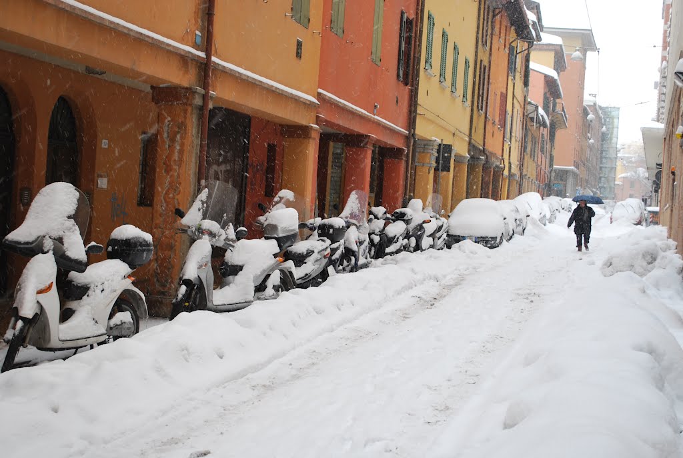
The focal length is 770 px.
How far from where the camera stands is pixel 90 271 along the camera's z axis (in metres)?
6.29

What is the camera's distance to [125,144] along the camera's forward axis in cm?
1123

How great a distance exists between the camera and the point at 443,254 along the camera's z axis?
1617 centimetres

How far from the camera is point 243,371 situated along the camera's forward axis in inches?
236

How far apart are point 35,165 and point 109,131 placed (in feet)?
5.23

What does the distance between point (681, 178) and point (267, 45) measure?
833 centimetres

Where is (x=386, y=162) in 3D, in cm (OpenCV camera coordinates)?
(112, -166, 1909)

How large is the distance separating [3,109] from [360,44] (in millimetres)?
7619

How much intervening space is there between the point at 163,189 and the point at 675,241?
1132 cm

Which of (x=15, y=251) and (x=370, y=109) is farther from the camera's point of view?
(x=370, y=109)

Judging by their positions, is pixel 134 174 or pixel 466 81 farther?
pixel 466 81

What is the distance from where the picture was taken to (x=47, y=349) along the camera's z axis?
5.76 m

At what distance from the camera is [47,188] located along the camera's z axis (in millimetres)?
6074

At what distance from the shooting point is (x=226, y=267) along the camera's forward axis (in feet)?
27.3

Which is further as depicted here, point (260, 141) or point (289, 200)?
point (260, 141)

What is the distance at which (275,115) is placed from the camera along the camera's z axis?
1134cm

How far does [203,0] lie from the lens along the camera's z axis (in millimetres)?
9125

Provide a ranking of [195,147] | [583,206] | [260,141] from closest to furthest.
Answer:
[195,147] < [260,141] < [583,206]

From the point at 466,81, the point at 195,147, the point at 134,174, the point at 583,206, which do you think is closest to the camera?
the point at 195,147

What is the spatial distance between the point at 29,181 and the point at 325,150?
29.8 feet

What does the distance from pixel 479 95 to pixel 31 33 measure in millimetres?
22458

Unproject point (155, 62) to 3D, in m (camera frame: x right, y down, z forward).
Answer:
(-2.02, -1.80, 8.30)

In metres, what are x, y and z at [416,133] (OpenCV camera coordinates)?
(1.89, -2.42, 19.31)
